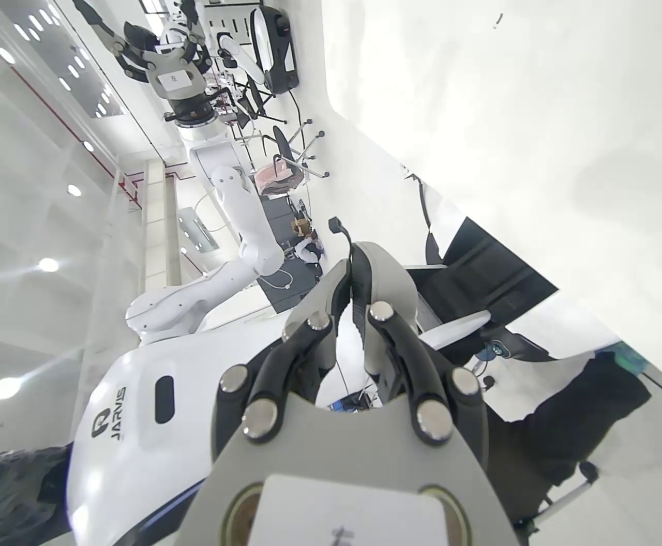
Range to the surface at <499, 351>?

78.0 centimeters

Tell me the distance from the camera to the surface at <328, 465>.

5.2 centimeters

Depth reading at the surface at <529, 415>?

72.9 centimeters

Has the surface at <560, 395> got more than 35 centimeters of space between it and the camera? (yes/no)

yes

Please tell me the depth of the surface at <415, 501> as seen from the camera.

4.6 centimeters

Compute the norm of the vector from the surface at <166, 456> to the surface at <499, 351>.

89.0 centimeters

